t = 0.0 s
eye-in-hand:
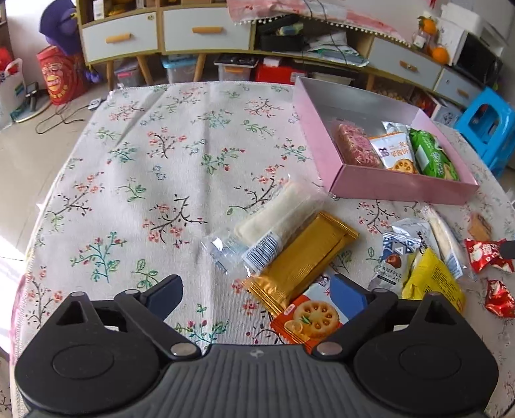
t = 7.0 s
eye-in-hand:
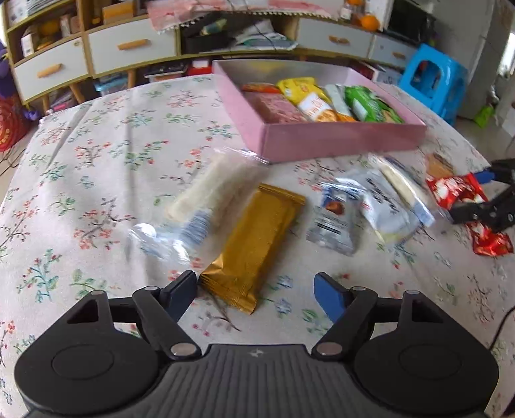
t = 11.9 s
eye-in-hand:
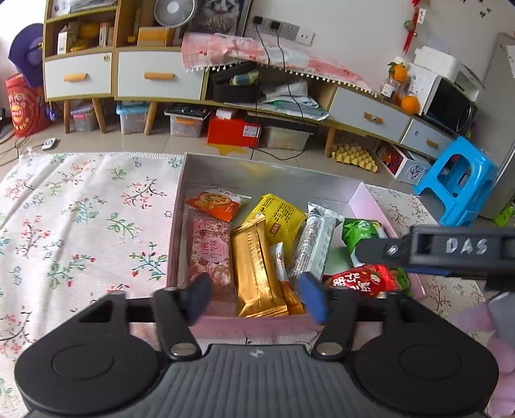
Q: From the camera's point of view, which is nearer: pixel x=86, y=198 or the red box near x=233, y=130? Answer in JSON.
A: {"result": "pixel x=86, y=198"}
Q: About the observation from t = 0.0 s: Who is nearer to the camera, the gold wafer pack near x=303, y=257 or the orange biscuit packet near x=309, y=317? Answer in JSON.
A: {"result": "orange biscuit packet"}
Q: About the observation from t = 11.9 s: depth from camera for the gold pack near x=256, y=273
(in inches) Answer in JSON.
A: {"result_in": 8}
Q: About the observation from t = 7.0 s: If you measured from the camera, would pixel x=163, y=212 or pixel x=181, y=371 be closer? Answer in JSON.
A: {"result": "pixel x=181, y=371"}
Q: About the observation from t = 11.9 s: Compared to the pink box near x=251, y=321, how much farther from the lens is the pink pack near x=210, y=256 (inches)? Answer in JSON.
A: {"result_in": 2}
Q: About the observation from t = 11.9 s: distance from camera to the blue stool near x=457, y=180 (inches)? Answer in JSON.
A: {"result_in": 48}
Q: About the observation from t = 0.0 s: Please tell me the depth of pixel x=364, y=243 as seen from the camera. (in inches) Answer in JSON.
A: {"result_in": 8}
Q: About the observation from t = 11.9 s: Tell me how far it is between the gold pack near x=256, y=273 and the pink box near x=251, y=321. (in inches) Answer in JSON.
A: {"result_in": 2}
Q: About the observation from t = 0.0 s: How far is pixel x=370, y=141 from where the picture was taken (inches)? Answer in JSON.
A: {"result_in": 10}
